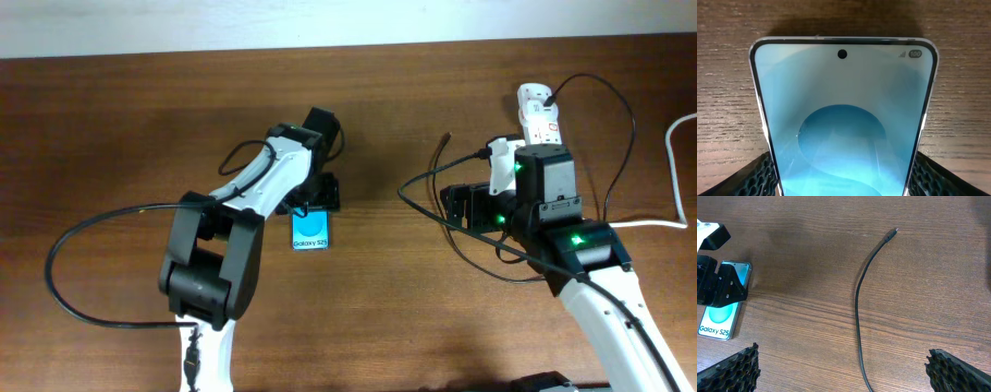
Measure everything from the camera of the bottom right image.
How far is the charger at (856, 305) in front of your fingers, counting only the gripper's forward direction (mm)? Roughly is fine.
187 millimetres.
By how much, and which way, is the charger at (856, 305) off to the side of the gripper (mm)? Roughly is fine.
20 millimetres right.
